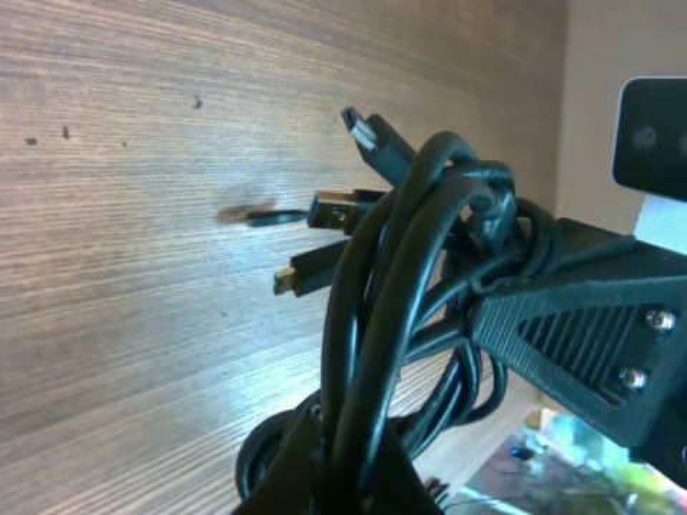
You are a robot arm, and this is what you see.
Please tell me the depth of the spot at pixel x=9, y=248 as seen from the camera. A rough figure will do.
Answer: Around 23 centimetres
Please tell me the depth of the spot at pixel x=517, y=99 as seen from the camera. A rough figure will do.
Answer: Around 65 centimetres
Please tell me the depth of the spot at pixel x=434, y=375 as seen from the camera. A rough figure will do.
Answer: Around 56 centimetres
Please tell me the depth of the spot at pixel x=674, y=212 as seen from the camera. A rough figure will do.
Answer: Around 17 centimetres
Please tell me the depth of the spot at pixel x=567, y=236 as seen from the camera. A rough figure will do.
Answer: Around 16 centimetres
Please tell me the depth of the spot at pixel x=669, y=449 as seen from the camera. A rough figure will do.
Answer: Around 14 centimetres
